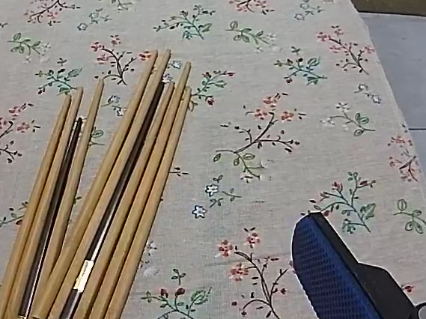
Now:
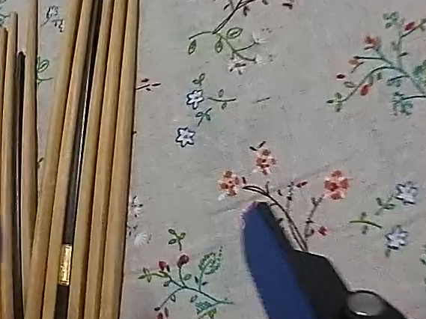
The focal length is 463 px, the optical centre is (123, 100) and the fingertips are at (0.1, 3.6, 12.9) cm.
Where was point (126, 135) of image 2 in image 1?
[156, 199]
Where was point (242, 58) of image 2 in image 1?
[250, 173]
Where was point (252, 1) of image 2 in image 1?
[265, 141]
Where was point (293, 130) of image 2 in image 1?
[276, 225]
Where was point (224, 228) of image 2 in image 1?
[215, 275]
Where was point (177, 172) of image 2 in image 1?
[187, 233]
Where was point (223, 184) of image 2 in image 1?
[220, 247]
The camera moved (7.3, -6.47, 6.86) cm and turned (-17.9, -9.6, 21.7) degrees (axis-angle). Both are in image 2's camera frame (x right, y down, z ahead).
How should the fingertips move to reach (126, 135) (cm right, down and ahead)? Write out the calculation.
Match in image 1: (156, 199)
Lens distortion: small
Corrected for the turn = (156, 199) rotated by (17.9, 9.6, -21.7) degrees = (241, 22)
Shift in x = 241 - 126 = 115 px
Pixels from centre = 241 - 123 = 118 px
Depth = (focal length * move right - pixels from centre * move ahead) / shift = (463 * 7.3 - 118 * 6.86) / 115 = (3379.9 - 809.48) / 115 = 2570.42 / 115 = 22.4 cm
Right of the camera = (x - centre x) * depth / focal length = (126 - 123) * 22.4 / 463 = 0.1 cm
Down from the camera = (y - centre y) * depth / focal length = (135 - 100) * 22.4 / 463 = 1.7 cm
Offset = (right, down, depth) - fingertips = (0.1, 1.7, 22.4) - (0.1, 3.6, 12.9) = (0.0, -1.9, 9.5) cm
Would the fingertips close on that exact spot? no
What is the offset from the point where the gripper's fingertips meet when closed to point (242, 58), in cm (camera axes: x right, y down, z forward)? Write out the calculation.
Match in image 1: (250, 173)
Lens distortion: small
Corrected for the turn = (250, 173) rotated by (17.9, 9.6, -21.7) degrees = (331, -42)
Shift in y = -42 - 58 = -100 px
Pixels from centre = -42 - 100 = -142 px
Depth = (focal length * move down - pixels from centre * move ahead) / shift = (463 * (-6.47) - (-142) * 6.86) / (-100) = (-2995.61 - (-974.12)) / (-100) = -2021.49 / (-100) = 20.2 cm
Right of the camera = (x - centre x) * depth / focal length = (242 - 123) * 20.2 / 463 = 5.2 cm
Down from the camera = (y - centre y) * depth / focal length = (58 - 100) * 20.2 / 463 = -1.8 cm
Offset = (right, down, depth) - fingertips = (5.2, -1.8, 20.2) - (0.1, 3.6, 12.9) = (5.1, -5.4, 7.3) cm
Would the fingertips close on that exact spot? no
